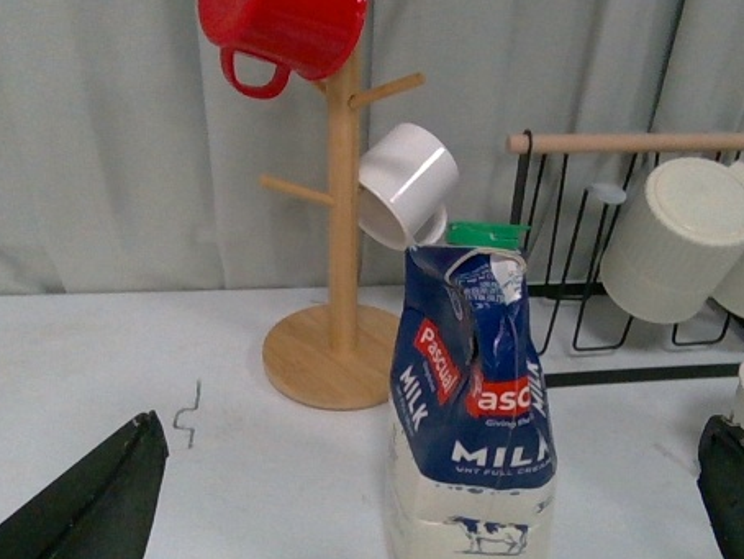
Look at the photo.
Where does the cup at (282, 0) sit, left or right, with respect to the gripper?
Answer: Left
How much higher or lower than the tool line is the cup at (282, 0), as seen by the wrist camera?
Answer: 2.7 centimetres up
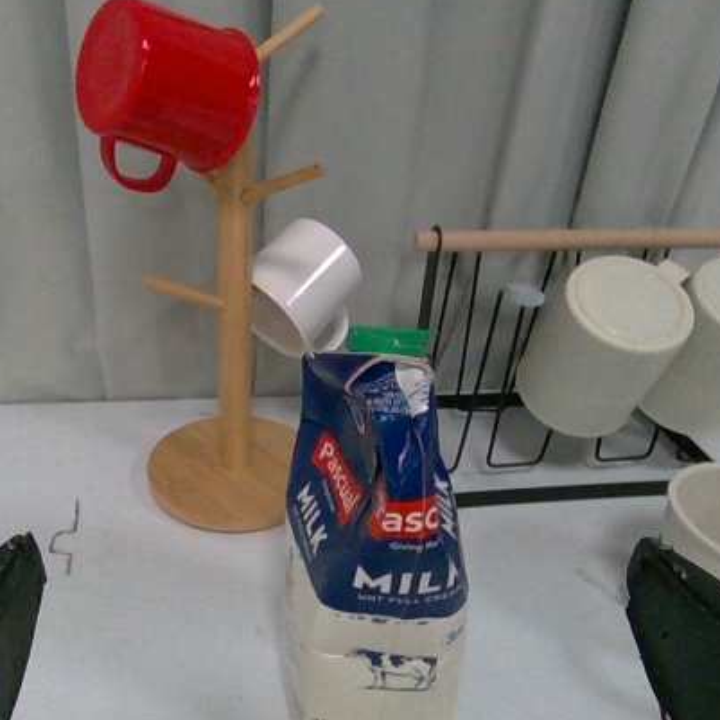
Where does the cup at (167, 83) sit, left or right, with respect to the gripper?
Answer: Left
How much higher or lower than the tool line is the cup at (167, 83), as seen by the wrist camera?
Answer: 2.7 centimetres up
